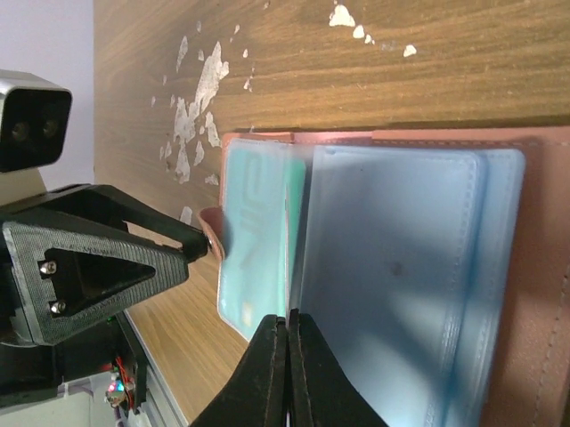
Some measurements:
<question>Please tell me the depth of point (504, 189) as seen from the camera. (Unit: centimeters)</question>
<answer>7.2 cm.</answer>
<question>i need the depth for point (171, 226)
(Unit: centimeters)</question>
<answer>20.0 cm.</answer>
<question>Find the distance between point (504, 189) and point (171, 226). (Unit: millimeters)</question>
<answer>170 mm.</answer>
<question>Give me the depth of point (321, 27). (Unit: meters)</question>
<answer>0.131 m.</answer>
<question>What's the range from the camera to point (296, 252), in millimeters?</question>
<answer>133 mm.</answer>
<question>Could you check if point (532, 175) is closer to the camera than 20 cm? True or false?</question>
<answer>True.</answer>
